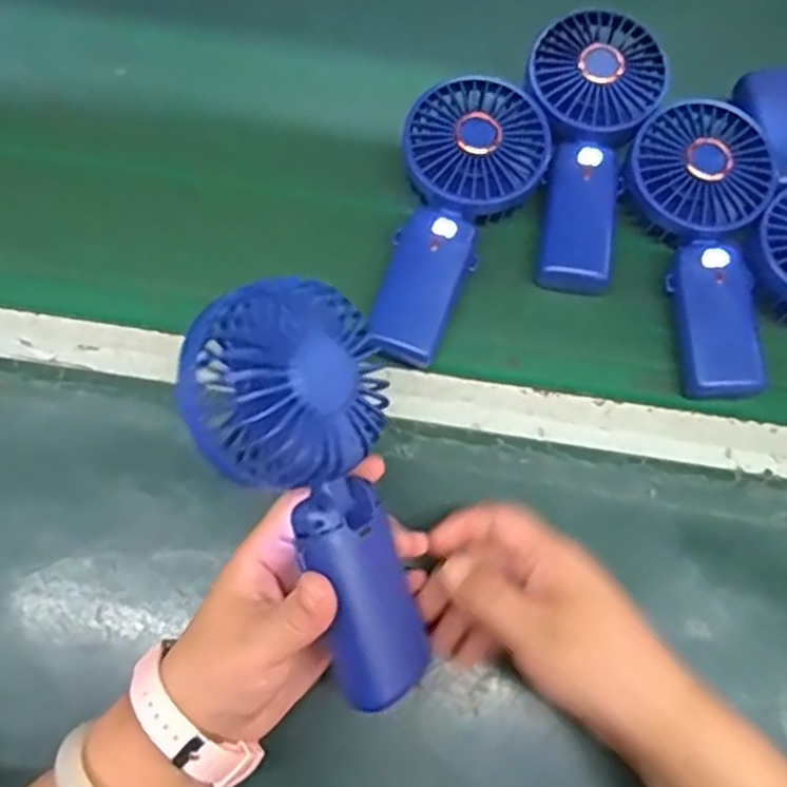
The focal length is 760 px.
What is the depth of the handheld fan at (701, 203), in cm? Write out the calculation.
Endpoints: (699, 99), (699, 399)
Actual span: about 18.3 cm
Span in the image = 399 - 99 = 300 px
Depth = focal length * actual span / span in the image = 760 * 18.3 / 300 = 46.4 cm
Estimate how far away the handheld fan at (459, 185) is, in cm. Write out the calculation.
Endpoints: (527, 93), (377, 342)
Actual span: about 17.8 cm
Span in the image = sqrt((527 - 377)^2 + (342 - 93)^2) = 291 px
Depth = focal length * actual span / span in the image = 760 * 17.8 / 291 = 46.5 cm
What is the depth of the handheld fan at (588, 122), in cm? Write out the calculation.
Endpoints: (619, 12), (539, 285)
Actual span: about 18.2 cm
Span in the image = sqrt((619 - 539)^2 + (285 - 12)^2) = 284 px
Depth = focal length * actual span / span in the image = 760 * 18.2 / 284 = 48.7 cm
